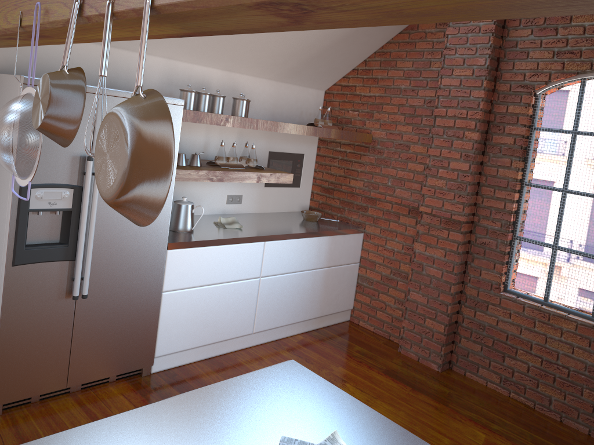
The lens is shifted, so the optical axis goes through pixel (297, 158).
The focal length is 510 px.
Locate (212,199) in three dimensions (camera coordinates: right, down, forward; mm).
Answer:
(-706, 346, 4272)

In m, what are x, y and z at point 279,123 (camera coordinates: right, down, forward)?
(-0.13, -0.26, 3.79)

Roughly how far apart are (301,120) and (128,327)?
8.13ft

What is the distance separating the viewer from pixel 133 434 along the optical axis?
4.12 feet

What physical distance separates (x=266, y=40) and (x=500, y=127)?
187cm

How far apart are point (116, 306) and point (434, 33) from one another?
123 inches

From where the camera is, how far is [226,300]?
3.60 meters

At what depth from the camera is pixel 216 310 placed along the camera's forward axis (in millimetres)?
3547

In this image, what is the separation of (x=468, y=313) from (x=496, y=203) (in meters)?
0.86

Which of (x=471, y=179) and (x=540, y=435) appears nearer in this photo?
(x=540, y=435)

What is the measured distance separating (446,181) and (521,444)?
1767 mm

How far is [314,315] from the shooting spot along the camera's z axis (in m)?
4.28

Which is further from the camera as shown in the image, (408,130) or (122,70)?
(408,130)

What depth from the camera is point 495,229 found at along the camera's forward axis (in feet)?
12.3

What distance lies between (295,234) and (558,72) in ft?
7.24

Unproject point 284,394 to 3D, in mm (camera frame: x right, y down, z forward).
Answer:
(-38, 711, 1537)

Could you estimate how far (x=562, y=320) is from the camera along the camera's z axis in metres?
3.39

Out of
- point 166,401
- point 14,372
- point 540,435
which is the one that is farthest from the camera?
point 540,435

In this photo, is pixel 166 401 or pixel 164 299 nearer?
pixel 166 401

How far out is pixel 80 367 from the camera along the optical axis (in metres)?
2.92

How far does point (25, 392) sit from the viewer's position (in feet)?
8.93

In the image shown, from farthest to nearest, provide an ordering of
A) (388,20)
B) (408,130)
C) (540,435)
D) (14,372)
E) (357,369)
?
(408,130) → (357,369) → (540,435) → (14,372) → (388,20)

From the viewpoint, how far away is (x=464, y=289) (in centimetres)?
388
